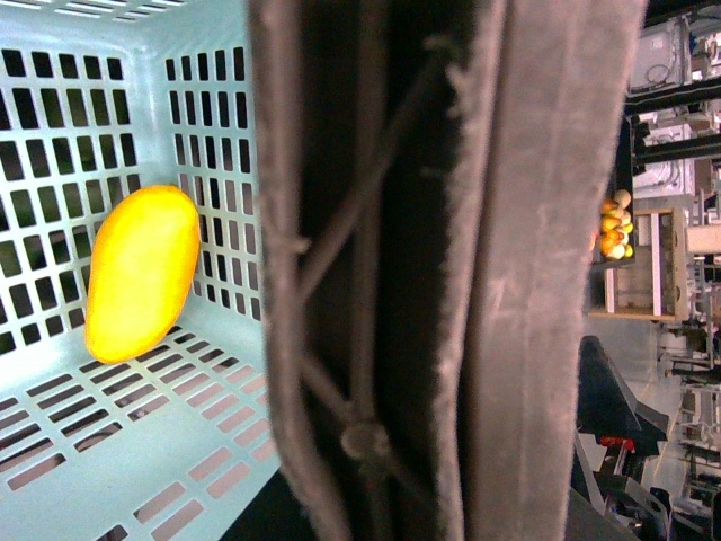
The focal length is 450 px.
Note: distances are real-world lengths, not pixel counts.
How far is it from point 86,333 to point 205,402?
9.0 centimetres

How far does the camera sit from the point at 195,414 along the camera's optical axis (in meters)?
0.264

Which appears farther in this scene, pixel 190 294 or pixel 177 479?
pixel 190 294

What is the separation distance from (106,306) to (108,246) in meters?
0.037

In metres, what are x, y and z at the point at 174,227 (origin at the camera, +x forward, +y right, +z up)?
(0.275, -0.114, 0.031)

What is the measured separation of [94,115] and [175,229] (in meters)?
0.086

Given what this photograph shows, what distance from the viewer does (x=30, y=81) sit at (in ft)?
0.811

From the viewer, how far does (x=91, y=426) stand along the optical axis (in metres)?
0.252

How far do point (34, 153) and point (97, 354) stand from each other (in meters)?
0.124

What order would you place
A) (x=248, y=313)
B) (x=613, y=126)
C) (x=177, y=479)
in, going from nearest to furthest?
1. (x=613, y=126)
2. (x=177, y=479)
3. (x=248, y=313)

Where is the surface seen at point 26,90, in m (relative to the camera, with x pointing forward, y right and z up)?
(0.246, -0.184, 0.103)

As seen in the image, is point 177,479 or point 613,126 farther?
point 177,479

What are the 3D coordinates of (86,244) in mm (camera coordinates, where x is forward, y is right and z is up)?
(286, -176, 21)

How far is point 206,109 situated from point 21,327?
0.174 meters

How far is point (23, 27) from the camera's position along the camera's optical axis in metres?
0.242

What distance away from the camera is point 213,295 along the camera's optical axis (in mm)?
335

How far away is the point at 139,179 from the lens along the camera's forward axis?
0.994 feet

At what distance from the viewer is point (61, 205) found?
27.0 centimetres

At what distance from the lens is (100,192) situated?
0.287 metres

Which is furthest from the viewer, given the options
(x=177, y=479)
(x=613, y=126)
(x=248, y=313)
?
(x=248, y=313)

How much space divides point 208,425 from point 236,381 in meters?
0.041

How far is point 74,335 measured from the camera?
292 millimetres
